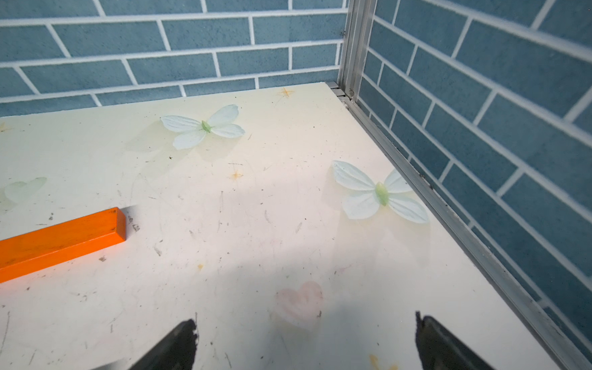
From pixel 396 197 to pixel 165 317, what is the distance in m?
0.228

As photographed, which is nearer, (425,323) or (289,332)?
(425,323)

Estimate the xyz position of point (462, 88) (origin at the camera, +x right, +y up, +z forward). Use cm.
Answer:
(18.3, 9.9, 25.1)

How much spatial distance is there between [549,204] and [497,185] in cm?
4.4

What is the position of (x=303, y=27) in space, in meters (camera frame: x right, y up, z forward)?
(0.013, 0.238, 0.383)

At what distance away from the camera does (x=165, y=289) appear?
0.551 feet

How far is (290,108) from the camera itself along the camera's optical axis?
354 mm

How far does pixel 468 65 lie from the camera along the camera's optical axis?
24.1 centimetres

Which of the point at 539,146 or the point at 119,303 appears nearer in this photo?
the point at 119,303

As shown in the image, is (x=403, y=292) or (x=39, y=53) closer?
(x=403, y=292)

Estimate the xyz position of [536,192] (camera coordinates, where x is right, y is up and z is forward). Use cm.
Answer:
(21.6, -0.6, 19.8)

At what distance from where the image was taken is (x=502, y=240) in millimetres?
232

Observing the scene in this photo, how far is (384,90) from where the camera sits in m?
0.373

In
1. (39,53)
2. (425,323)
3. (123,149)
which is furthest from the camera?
(39,53)

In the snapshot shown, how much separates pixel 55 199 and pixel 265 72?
1.062 ft

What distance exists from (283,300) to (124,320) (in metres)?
0.110

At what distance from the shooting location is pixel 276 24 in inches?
14.50

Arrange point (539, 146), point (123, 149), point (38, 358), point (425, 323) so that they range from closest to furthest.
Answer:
point (425, 323) → point (38, 358) → point (539, 146) → point (123, 149)

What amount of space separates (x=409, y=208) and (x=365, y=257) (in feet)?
0.254

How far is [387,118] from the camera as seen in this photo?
377 millimetres

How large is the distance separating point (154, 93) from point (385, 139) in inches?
14.56

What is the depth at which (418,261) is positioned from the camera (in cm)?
19.1

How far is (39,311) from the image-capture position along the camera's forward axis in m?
0.157
